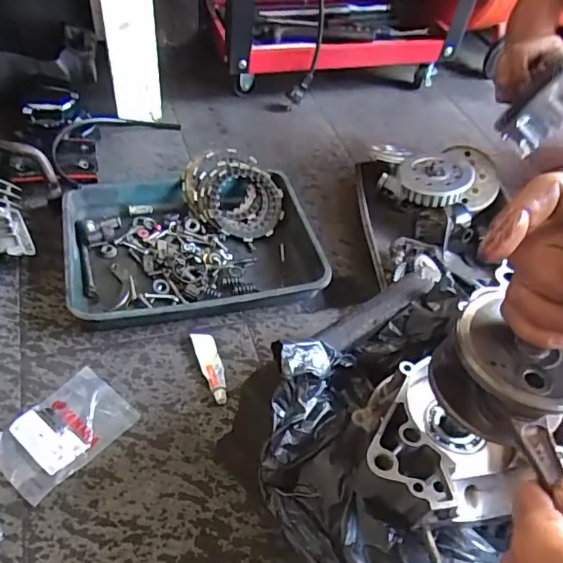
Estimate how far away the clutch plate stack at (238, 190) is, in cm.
78.8
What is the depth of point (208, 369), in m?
0.62
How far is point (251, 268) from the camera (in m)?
0.71
